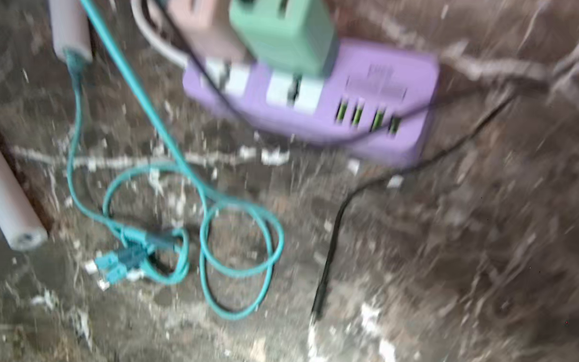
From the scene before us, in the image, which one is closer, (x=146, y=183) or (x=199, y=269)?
(x=199, y=269)

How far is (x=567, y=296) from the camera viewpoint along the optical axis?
0.497ft

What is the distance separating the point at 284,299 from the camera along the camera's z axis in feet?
0.698

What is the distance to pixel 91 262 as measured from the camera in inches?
11.10

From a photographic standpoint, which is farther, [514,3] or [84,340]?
[84,340]

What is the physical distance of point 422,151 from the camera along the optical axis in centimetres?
19.7

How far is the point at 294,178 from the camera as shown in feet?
0.743

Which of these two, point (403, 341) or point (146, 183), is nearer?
point (403, 341)

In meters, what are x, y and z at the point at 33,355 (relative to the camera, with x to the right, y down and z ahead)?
(-0.215, 0.140, 0.288)

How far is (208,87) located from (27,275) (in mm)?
233

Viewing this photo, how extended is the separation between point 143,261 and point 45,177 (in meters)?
0.133

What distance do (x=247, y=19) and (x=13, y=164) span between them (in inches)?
11.42

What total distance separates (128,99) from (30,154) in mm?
112

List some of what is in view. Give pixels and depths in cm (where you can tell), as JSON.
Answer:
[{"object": "green adapter", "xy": [283, 18], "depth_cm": 16.1}, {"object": "black cable", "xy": [335, 233]}, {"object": "teal cable", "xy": [78, 111]}, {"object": "pink adapter", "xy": [198, 2], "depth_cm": 17.9}]

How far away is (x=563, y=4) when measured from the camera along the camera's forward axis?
0.182 metres

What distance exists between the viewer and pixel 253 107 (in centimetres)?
21.2

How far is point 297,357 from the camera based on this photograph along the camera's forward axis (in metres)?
0.202

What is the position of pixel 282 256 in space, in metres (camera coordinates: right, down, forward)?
(-0.004, 0.049, 0.219)
